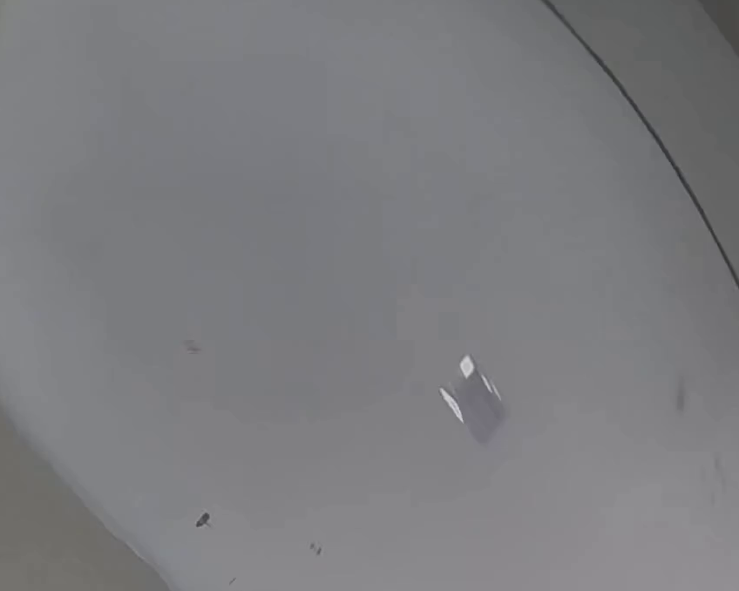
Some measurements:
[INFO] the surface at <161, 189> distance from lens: 1.257 meters
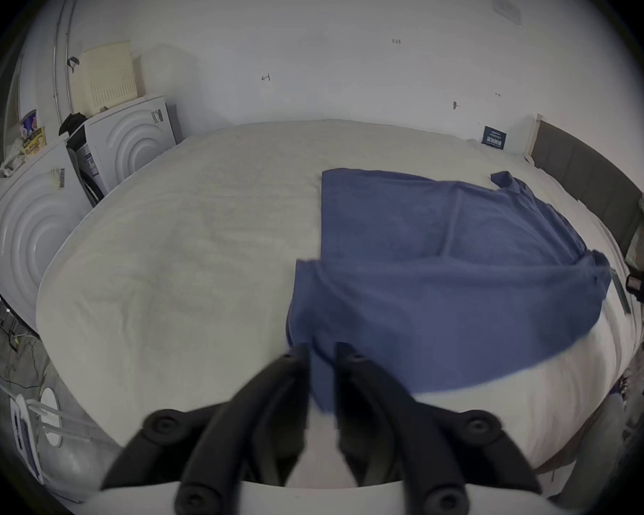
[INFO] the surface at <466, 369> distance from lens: 0.134 meters
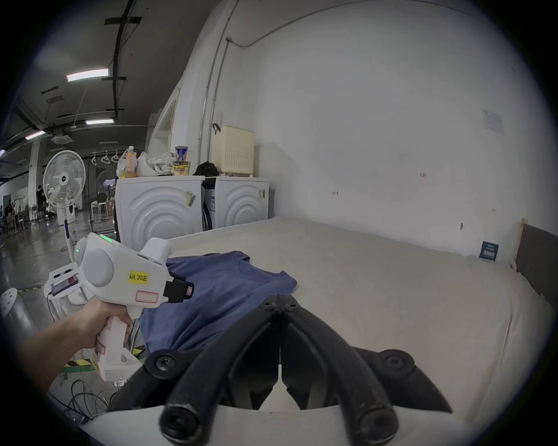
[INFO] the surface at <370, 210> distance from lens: 1.060 meters
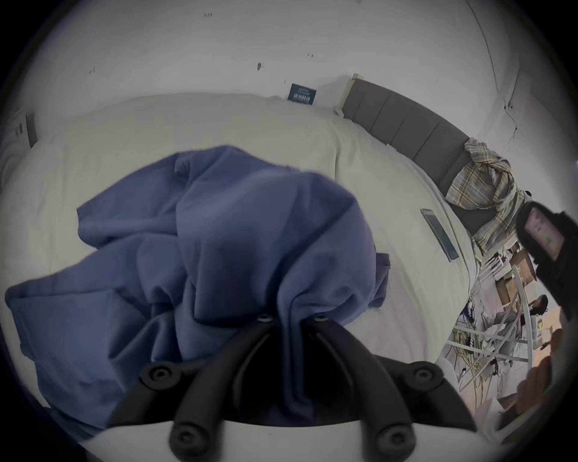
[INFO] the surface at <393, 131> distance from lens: 0.644 meters
